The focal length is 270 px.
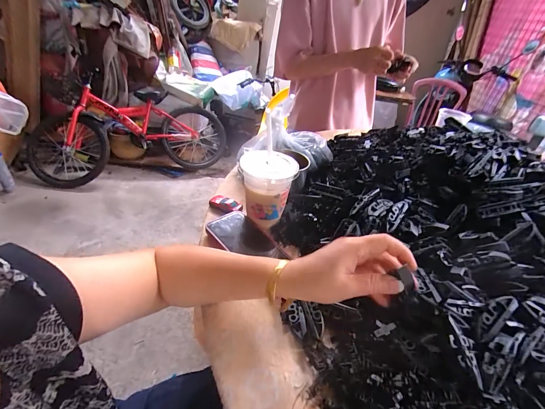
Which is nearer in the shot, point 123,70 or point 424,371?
point 424,371

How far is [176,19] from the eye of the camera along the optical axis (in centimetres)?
175.0

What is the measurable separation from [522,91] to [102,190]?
3104 mm

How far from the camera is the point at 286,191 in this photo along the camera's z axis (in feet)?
1.463

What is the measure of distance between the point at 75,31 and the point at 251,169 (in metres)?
1.794

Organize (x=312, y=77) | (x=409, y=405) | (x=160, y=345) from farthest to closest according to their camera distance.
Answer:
(x=160, y=345), (x=312, y=77), (x=409, y=405)

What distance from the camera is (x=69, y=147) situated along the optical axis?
63.54 inches

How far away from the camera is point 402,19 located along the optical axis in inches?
36.95

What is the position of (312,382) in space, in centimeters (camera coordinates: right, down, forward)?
(4.4, 19.7, 30.2)

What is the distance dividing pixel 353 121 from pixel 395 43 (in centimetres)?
33.6

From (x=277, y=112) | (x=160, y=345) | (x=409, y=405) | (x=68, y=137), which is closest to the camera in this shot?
(x=409, y=405)

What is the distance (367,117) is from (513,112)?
2.041m

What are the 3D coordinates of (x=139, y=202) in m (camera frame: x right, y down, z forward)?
(-0.809, -0.014, 1.653)

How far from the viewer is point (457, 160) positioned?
492 millimetres

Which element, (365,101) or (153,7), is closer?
(365,101)

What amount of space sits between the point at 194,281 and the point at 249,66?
2.226 meters

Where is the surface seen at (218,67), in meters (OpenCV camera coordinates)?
(-0.430, -1.086, 2.152)

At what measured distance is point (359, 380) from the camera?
289mm

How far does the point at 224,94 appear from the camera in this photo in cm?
212.5

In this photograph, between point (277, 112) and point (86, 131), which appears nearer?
point (277, 112)

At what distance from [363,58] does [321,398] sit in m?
0.826

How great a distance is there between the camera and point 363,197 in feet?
1.513

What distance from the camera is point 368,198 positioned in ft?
1.491
